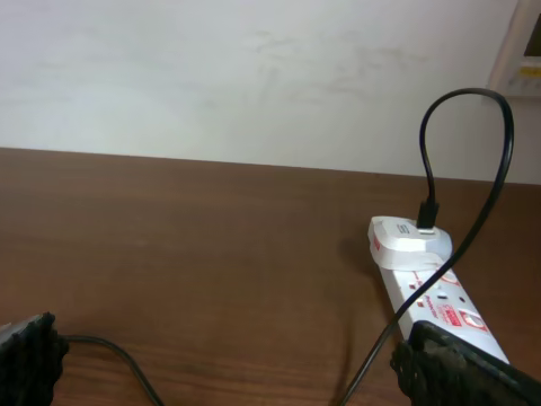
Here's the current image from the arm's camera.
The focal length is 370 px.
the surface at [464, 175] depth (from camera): 641mm.
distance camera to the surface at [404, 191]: 585mm.
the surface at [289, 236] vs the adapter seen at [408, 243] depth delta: 93mm.
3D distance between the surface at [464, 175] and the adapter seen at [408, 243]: 356mm.
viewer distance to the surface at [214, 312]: 327mm.
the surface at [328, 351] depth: 304mm.
